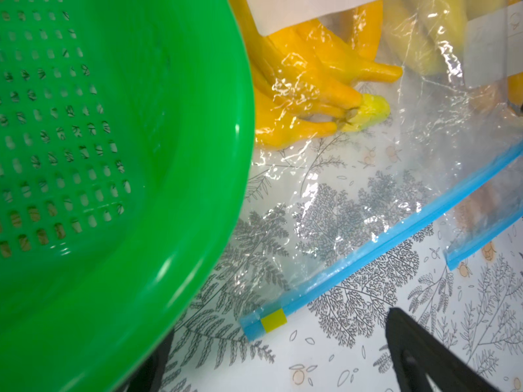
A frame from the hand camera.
What direction, left or right, puts the gripper in line with the blue zip strip @ [295, 298]?
a) right
b) left
Answer: a)
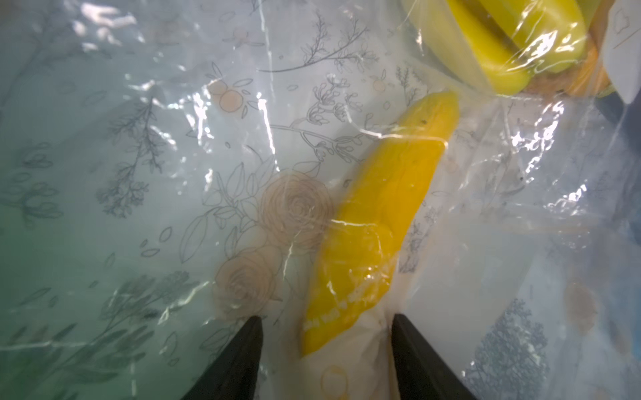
What direction, left or right, puts the gripper in line with the yellow banana @ [492, 49]?
a) right
b) left
Answer: a)
